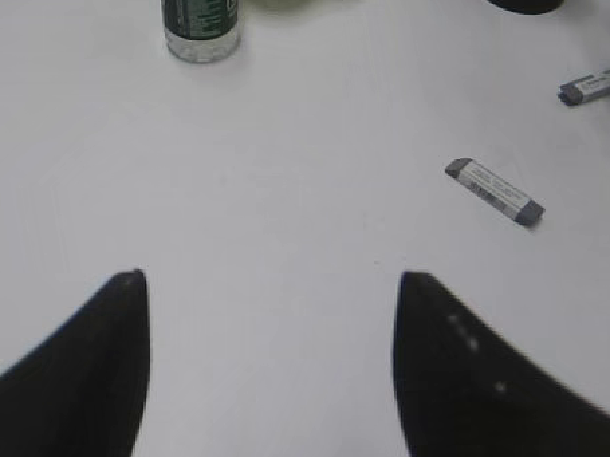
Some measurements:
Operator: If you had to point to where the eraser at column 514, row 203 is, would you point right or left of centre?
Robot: right
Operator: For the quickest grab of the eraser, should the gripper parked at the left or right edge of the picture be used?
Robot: right
